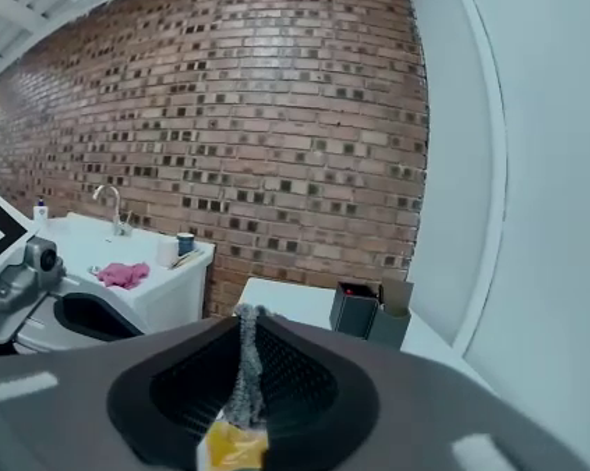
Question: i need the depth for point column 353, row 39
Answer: Close to 680 millimeters.

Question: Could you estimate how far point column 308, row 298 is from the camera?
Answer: It's roughly 688 millimeters from the lens.

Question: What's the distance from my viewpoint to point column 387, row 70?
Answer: Depth: 706 millimeters.

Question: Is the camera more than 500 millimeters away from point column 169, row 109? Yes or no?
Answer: Yes

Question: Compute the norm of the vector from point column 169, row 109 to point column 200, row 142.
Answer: Around 243 millimeters.

